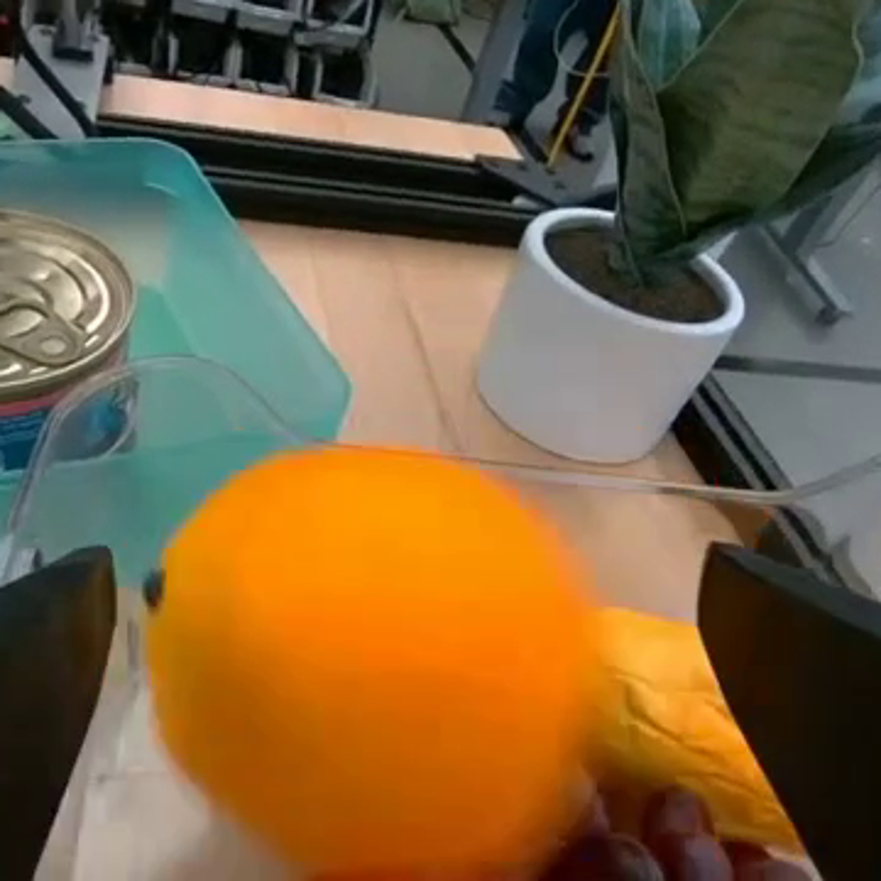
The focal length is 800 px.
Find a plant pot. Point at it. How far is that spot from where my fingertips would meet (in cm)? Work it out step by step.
Where the fingertips would meet: at (405, 581), depth: about 10.9 cm
Plant pot: at (605, 368), depth: about 30.9 cm
Forward = object depth - fingertip depth = 30.9 - 10.9 = 20.0 cm
Right of the fingertips: about 9.7 cm
Down from the fingertips: about -4.8 cm
Straight-line distance = sqrt(forward^2 + right^2 + down^2) = sqrt(20.0^2 + 9.7^2 + (-4.8)^2) = 22.7 cm
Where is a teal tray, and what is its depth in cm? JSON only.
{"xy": [253, 321], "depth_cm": 29.6}
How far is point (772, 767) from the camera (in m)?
0.091
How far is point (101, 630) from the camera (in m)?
0.101
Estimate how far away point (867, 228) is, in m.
2.761
